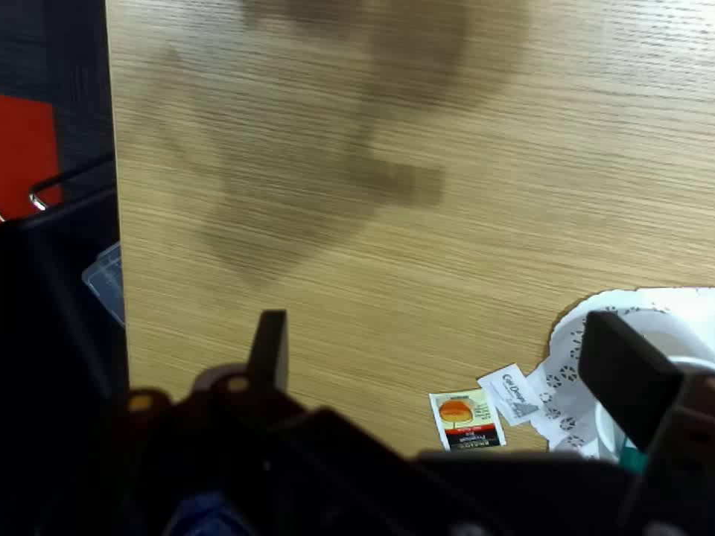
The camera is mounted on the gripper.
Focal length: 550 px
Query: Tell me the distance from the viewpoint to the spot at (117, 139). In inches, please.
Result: The spot at (117, 139) lies at roughly 19.3 inches from the camera.
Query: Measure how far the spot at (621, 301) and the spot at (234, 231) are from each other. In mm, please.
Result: Taking depth into account, the spot at (621, 301) and the spot at (234, 231) are 332 millimeters apart.
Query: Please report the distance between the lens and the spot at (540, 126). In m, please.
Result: The distance from the camera to the spot at (540, 126) is 0.407 meters.
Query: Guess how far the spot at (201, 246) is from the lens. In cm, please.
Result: Relative to the camera, the spot at (201, 246) sits at a depth of 51.3 centimeters.
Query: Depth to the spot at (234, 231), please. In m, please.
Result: Relative to the camera, the spot at (234, 231) sits at a depth of 0.499 meters.
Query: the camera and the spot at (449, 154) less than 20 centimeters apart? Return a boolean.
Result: false
